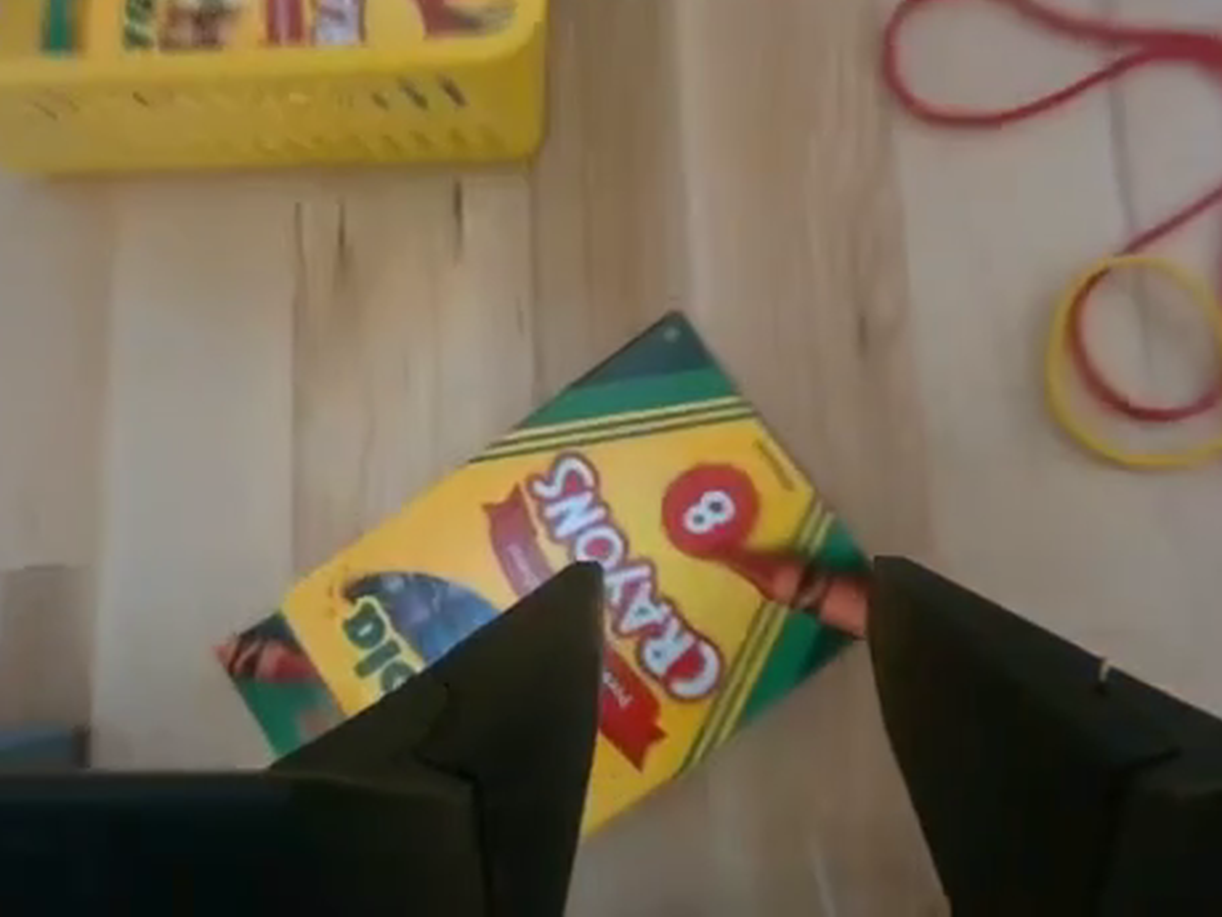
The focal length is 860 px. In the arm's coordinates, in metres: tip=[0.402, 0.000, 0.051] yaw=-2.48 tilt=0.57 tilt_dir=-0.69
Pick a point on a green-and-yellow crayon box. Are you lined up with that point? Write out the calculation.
Green-and-yellow crayon box: at (657, 551)
Where the gripper would land: (761, 605)
Offset right in the picture ≈ -0.018 m
Offset up in the picture ≈ 0.011 m
Picture right, in the arm's axes = (cos(yaw), sin(yaw)) = (cos(-2.48), sin(-2.48)) = (-0.789, -0.614)
Picture up, in the arm's axes = (-sin(yaw), cos(yaw)) = (0.614, -0.789)
Move = offset right × picture right + offset up × picture up = -0.018 × (-0.789, -0.614) + 0.011 × (0.614, -0.789) = (0.021, 0.002) m
New position = tip + move = (0.402, 0.000) + (0.021, 0.002) = (0.423, 0.002) m
Distance to move = √(0.021² + 0.002²) = 0.021 m
Lined up (within 0.02 m)? 0.021 ≥ 0.02, so no
